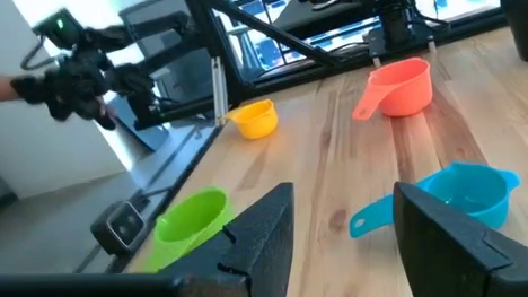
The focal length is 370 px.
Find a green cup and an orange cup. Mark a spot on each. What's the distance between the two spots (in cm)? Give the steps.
Green cup: pixel (195, 219), depth ≈ 39.8 cm
Orange cup: pixel (398, 92), depth ≈ 47.7 cm
Offset in the image plane ≈ 28.2 cm
Depth offset = 47.7 − 39.8 = 7.9 cm
Straight-line distance = √(offset in the image plane² + depth offset²) = √(28.2² + 7.9²) = 29.3 cm
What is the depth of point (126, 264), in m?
0.417
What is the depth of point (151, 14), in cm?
222.7
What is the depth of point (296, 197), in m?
0.425
